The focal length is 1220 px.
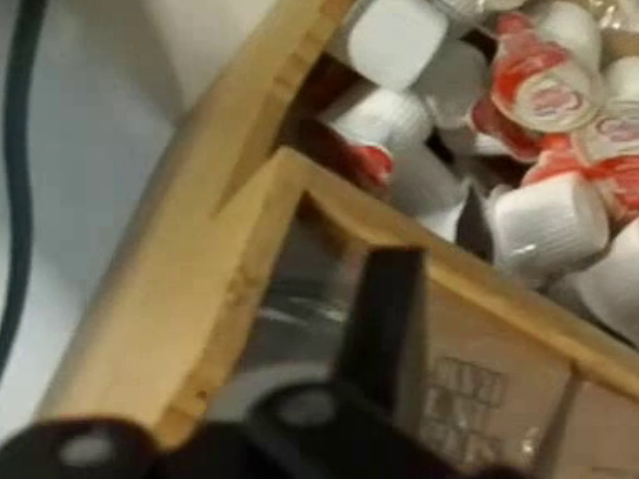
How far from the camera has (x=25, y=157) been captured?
0.52 metres

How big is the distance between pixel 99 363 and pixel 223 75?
0.489ft

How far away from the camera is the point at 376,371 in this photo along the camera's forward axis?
0.13 meters

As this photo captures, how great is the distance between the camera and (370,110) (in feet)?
1.15

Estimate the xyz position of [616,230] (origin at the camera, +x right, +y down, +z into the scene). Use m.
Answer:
(0.097, -0.003, 0.390)

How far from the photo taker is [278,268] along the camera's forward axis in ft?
0.88

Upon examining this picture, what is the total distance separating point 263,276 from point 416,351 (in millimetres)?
110

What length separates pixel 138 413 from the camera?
25.5 centimetres

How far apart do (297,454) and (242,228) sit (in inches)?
6.10

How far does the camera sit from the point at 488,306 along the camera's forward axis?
28.4cm

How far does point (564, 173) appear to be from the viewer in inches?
15.01

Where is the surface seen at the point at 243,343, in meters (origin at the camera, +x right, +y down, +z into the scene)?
(-0.014, 0.021, 0.252)

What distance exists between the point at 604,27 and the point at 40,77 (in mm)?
222

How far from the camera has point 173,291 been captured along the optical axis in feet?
0.97

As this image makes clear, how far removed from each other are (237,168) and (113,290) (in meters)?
0.10

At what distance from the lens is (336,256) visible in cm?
27.4

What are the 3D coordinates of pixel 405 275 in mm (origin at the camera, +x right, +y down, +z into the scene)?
(10, 4, 146)

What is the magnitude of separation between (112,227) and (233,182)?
0.25 m
